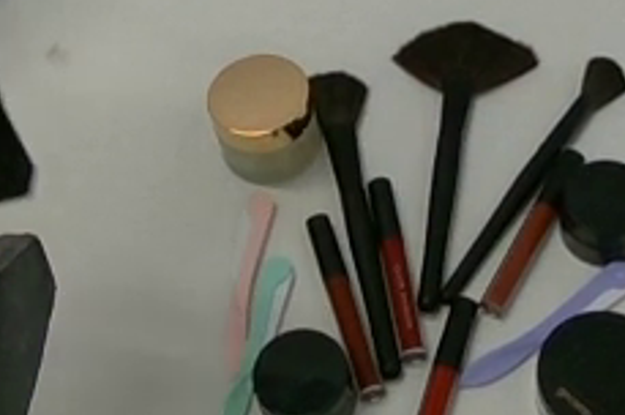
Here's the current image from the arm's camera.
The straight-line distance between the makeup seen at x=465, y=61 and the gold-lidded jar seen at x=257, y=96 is 12.9 cm.
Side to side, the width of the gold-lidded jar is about 4.9 cm.
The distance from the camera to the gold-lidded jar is 57.6 cm.
